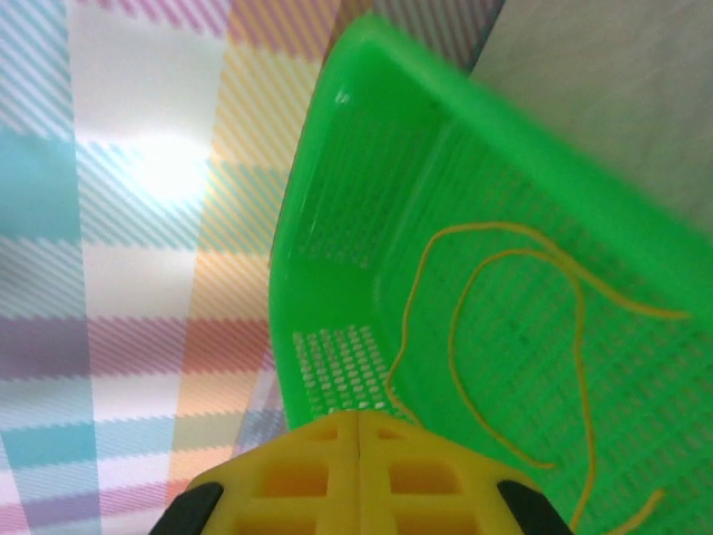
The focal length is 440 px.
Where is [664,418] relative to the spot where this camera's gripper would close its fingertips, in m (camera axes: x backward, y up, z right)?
(-0.085, -0.026, 0.127)

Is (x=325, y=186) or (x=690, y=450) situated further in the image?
(x=325, y=186)

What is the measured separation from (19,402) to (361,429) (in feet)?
1.666

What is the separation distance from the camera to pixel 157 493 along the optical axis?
64.7cm

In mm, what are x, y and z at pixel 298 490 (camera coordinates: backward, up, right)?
(-72, -37, -9)

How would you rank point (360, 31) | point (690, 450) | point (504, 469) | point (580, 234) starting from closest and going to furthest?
point (504, 469) → point (690, 450) → point (580, 234) → point (360, 31)

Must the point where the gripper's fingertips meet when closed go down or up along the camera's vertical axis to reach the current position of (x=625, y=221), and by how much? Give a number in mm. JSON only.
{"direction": "up", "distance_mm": 47}

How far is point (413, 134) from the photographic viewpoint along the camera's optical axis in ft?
1.037

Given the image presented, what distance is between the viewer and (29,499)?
56.4 cm

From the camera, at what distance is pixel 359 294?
391mm

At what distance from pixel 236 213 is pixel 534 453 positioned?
0.278 metres

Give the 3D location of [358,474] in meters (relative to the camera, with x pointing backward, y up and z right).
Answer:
(-0.065, -0.031, 0.001)

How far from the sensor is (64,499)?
58.7 cm

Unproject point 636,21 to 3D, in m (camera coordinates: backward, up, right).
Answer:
(-0.203, 0.116, 0.134)

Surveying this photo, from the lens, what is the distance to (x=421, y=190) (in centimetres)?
34.1

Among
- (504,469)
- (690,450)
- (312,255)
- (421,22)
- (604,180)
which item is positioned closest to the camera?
(504,469)

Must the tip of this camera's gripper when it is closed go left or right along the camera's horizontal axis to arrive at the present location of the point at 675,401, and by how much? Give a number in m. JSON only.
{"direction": "right", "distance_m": 0.129}

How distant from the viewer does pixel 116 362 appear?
44.3 centimetres

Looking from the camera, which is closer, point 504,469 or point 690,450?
point 504,469

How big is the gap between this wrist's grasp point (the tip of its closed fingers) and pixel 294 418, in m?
0.241

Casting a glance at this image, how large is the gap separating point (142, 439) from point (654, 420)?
553mm

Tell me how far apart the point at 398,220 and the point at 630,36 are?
7.64 inches

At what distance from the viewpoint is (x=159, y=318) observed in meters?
0.420

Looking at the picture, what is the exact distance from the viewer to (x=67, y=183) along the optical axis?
1.020 ft

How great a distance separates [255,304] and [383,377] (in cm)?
16.4

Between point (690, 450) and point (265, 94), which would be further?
point (265, 94)

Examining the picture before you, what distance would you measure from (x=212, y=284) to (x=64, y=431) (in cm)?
27.2
